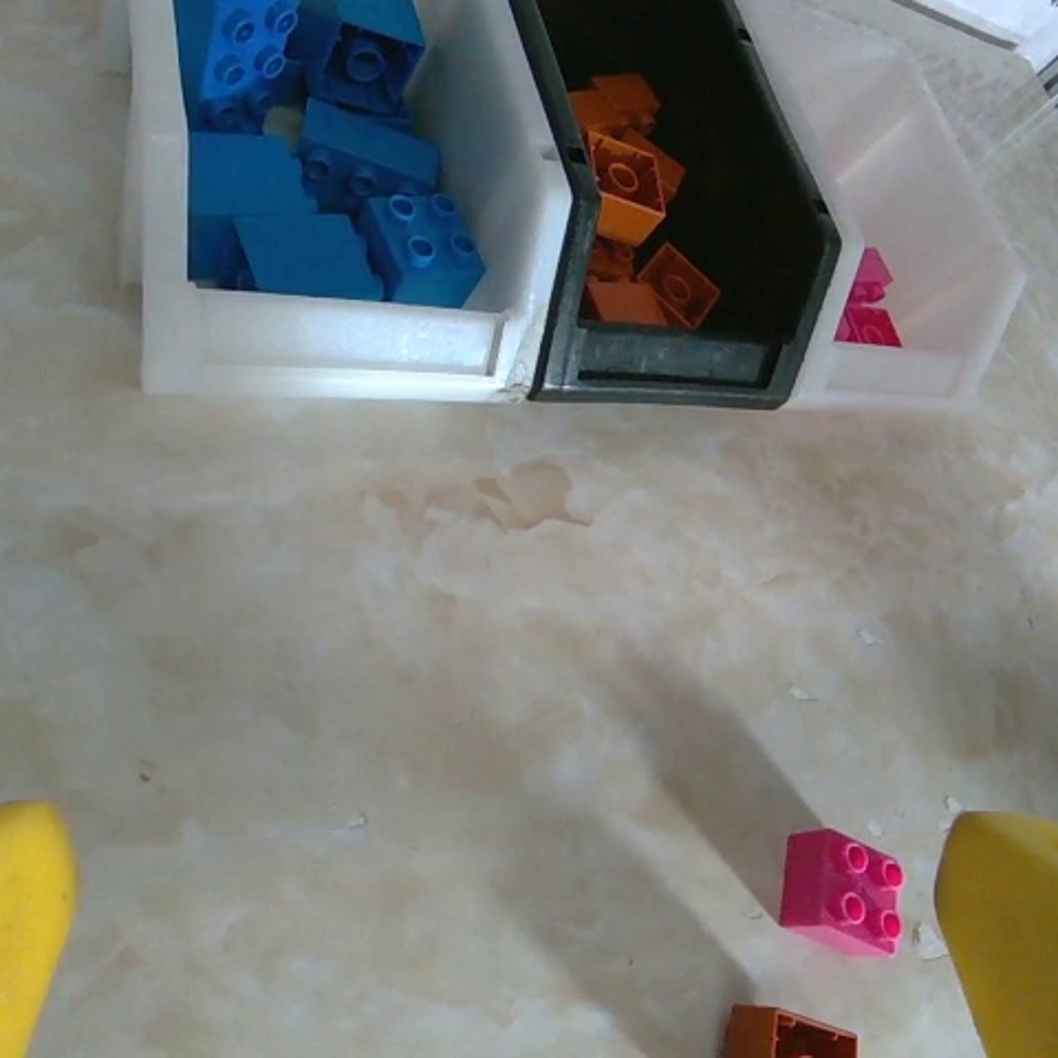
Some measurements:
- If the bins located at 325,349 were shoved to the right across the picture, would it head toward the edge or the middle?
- the middle
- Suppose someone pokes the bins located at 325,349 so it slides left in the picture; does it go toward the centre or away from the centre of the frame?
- away from the centre
